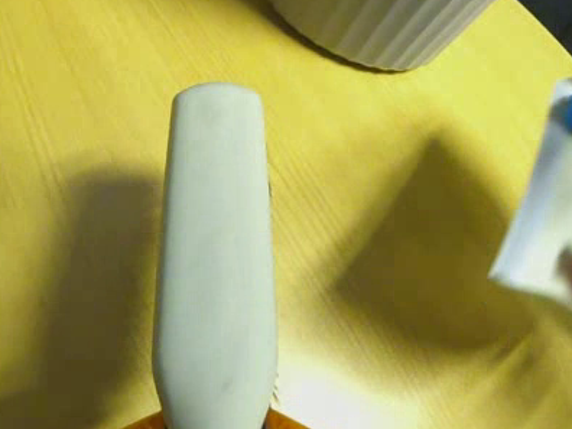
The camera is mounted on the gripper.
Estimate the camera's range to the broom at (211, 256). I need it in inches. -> Roughly 4.4 inches.
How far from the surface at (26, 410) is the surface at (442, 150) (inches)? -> Roughly 11.7 inches.
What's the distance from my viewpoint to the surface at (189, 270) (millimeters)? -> Roughly 110 millimeters.
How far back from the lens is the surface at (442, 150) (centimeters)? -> Roughly 30.2 centimeters.
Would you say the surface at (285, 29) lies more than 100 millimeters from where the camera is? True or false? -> True.
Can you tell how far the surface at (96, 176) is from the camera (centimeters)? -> Roughly 20.7 centimeters.
